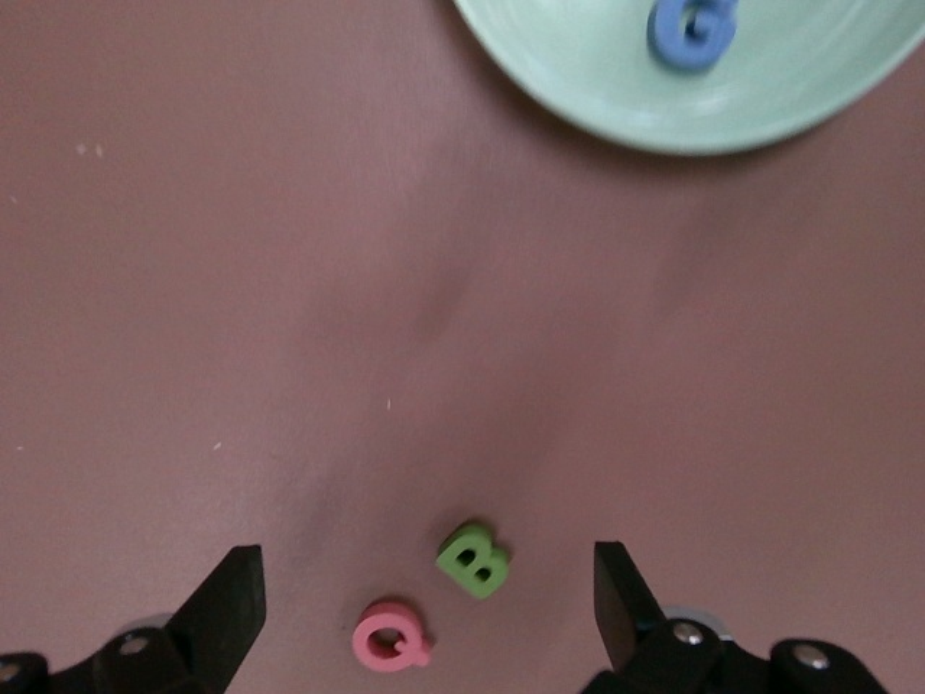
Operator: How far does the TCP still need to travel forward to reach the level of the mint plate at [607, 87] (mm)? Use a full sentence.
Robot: Along where the gripper points, the separation between its tips and the mint plate at [607, 87] is 59 millimetres.
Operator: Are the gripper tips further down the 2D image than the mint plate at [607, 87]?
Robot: Yes.
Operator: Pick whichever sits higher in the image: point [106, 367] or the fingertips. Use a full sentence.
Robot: In the image, point [106, 367] appears higher than the fingertips.
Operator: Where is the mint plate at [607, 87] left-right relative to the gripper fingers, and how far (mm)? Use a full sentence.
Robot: Measured sideways from the fingers, the position of the mint plate at [607, 87] is 64 millimetres to the right.
